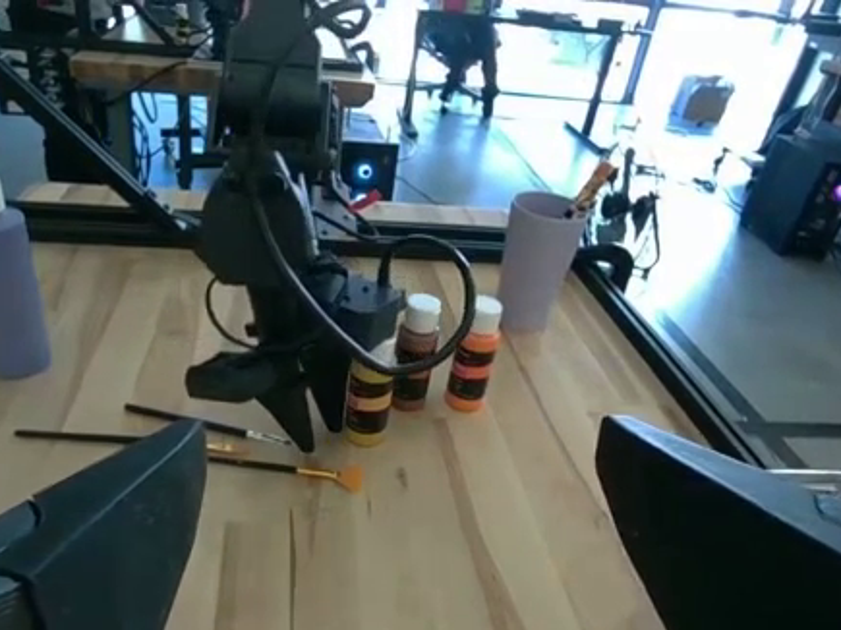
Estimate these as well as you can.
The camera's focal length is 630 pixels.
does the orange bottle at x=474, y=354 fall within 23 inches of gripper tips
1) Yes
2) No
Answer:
1)
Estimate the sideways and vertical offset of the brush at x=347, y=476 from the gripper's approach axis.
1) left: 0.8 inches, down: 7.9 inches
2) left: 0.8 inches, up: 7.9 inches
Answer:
1)
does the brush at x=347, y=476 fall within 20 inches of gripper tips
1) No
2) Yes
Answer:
2)
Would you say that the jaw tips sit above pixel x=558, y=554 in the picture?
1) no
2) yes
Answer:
2)
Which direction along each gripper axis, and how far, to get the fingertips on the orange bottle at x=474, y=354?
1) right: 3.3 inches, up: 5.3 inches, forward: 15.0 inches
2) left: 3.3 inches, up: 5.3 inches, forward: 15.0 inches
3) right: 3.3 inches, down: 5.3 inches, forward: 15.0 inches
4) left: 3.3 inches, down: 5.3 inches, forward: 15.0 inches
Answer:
3)
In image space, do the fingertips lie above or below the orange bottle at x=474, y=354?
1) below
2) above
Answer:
1)
